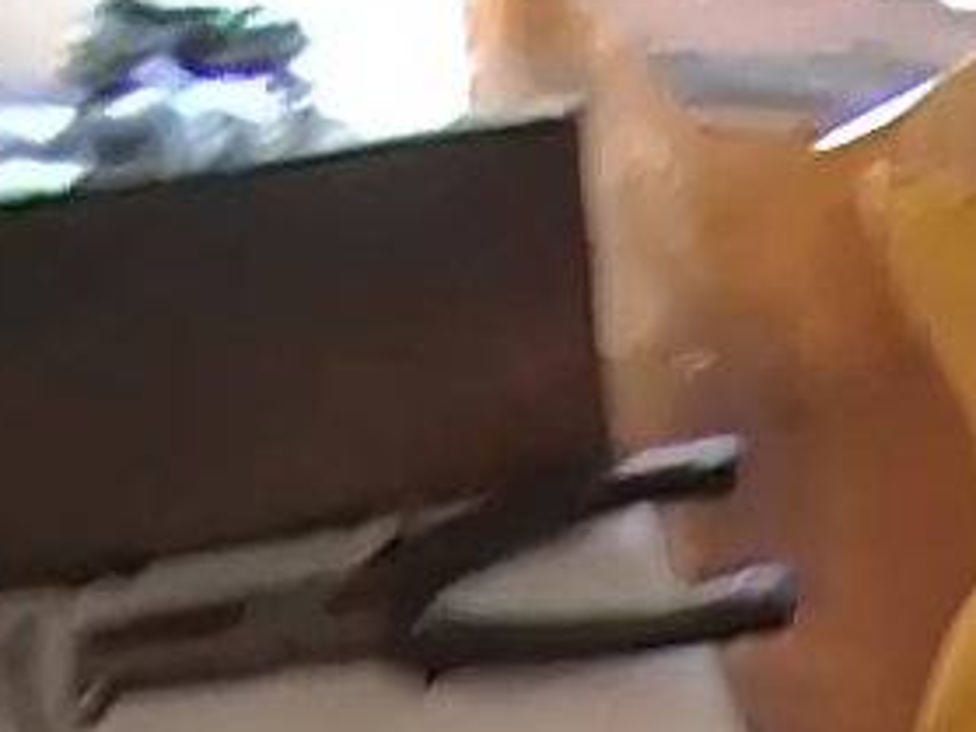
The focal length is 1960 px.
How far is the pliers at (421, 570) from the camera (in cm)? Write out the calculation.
Edges: (76, 648), (734, 484)
Real size across the view ≈ 18.1 cm
Size in the image = √((734 − 76)² + (648 − 484)²) = 678 px
Distance = focal length × real size ÷ size in the image = 1960 × 18.1 ÷ 678 = 52.3 cm
